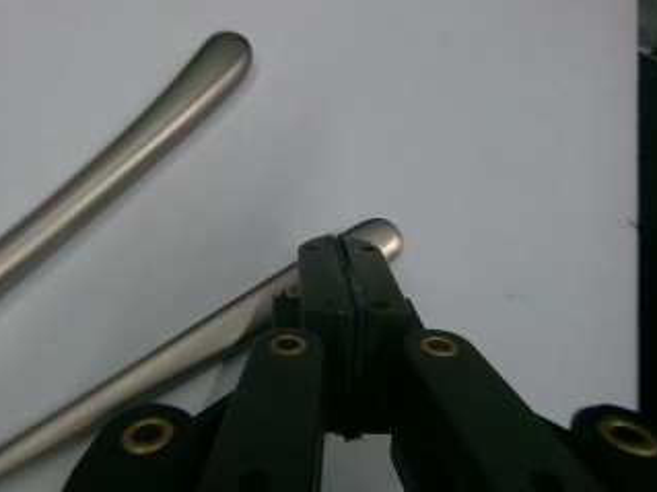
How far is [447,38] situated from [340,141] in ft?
0.20

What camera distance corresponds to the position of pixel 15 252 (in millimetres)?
111

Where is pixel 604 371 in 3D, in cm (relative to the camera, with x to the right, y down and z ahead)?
(6.7, 3.1, 11.3)

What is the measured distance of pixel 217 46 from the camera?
0.482ft

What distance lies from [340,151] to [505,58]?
72 mm

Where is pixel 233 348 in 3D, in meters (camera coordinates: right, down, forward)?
(-0.022, 0.024, 0.102)

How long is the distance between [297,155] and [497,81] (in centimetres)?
7.5

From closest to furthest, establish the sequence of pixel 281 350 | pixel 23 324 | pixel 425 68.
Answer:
pixel 281 350 < pixel 23 324 < pixel 425 68

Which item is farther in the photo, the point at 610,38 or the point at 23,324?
the point at 610,38

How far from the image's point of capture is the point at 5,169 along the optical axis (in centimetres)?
12.2

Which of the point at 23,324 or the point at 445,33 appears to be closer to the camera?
the point at 23,324

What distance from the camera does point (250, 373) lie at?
0.207 ft

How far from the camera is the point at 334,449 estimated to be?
87 mm

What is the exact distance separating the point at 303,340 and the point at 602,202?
0.11 m

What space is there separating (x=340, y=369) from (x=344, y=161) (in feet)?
0.24

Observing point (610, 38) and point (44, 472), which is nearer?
point (44, 472)

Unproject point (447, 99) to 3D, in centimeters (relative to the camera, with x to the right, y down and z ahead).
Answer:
(3.9, -4.8, 14.9)

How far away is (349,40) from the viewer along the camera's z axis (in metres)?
0.16

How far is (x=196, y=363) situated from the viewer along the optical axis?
3.97 inches

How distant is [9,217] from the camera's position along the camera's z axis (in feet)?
0.38

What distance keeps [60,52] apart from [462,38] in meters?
0.14

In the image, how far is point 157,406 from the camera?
0.06 m

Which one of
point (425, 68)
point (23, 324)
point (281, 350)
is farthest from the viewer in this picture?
point (425, 68)
